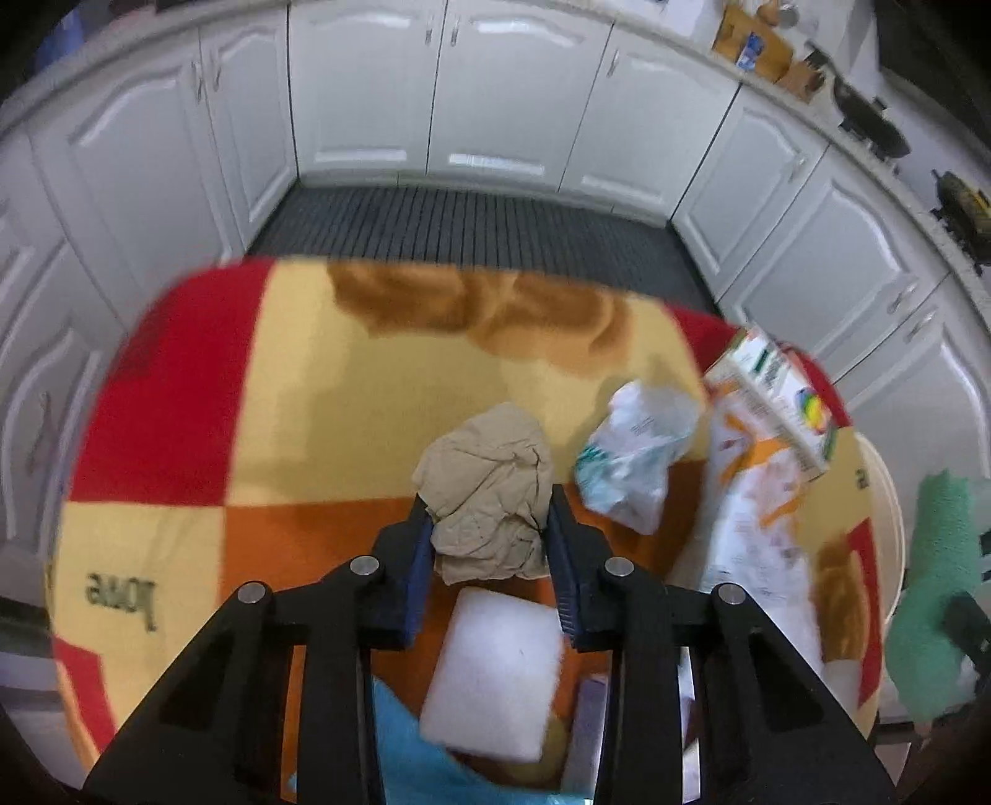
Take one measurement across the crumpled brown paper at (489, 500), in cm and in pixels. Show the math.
Real span ≈ 5.3 cm
Edges: (470, 418), (509, 579)
Span in the image = √((509 - 470)² + (579 - 418)²) = 166 px
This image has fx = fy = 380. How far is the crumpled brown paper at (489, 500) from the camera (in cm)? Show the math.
Distance = focal length × real span / span in the image = 380 × 5.3 / 166 = 12.1 cm
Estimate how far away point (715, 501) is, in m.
0.113
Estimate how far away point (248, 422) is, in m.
0.153
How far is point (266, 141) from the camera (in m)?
0.735
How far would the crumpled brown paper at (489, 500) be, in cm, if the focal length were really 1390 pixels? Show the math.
Distance = focal length × real span / span in the image = 1390 × 5.3 / 166 = 44.4 cm
